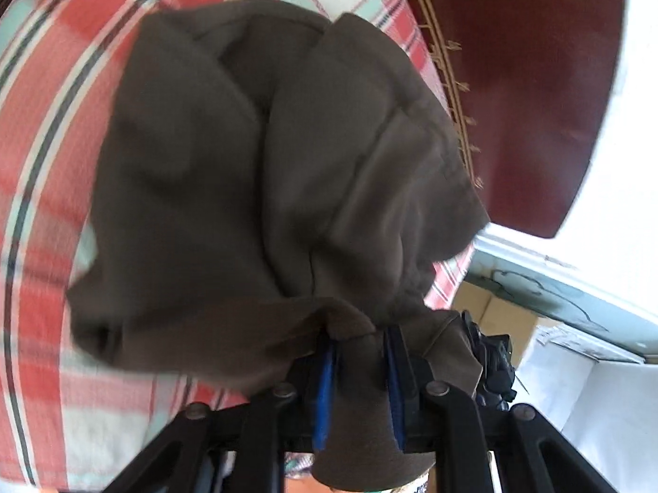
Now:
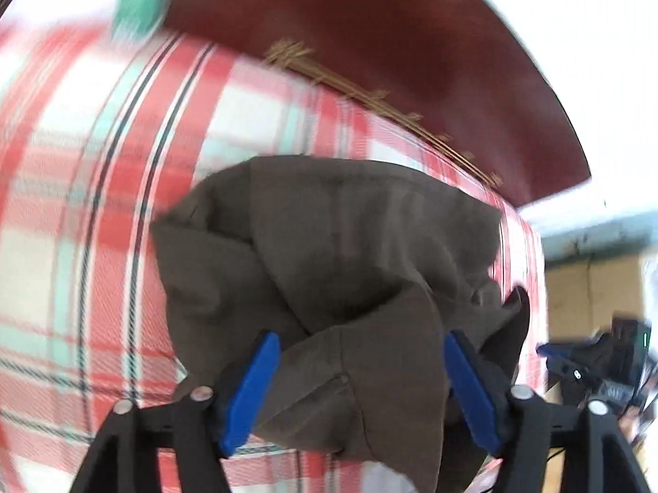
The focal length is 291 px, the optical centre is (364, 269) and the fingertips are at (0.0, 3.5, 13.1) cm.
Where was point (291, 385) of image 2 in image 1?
[253, 323]
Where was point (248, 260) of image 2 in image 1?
[248, 129]
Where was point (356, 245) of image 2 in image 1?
[373, 180]
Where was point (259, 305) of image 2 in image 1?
[225, 194]
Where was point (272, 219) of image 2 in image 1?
[318, 94]
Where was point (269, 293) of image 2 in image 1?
[246, 185]
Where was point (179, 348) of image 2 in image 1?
[100, 213]
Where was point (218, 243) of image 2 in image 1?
[224, 85]
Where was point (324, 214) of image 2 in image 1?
[370, 127]
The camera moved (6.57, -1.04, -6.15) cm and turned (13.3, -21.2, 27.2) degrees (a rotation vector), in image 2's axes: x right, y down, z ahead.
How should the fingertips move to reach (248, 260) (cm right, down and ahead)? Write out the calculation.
In image 1: (248, 129)
Lens distortion: too large to triangulate
Depth: about 22.4 cm
Right of the camera: about -9.5 cm
Down from the camera: about -0.7 cm
Offset = (right, down, depth) - fingertips = (-9.5, -0.7, 22.4) - (0.0, 3.5, 13.1) = (-9.5, -4.2, 9.3) cm
Between the fingers? no
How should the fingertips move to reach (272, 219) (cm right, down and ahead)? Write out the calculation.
In image 1: (318, 94)
Lens distortion: too large to triangulate
Depth: about 23.1 cm
Right of the camera: about -7.7 cm
Down from the camera: about -4.1 cm
Offset = (right, down, depth) - fingertips = (-7.7, -4.1, 23.1) - (0.0, 3.5, 13.1) = (-7.7, -7.6, 10.0) cm
Between the fingers? no
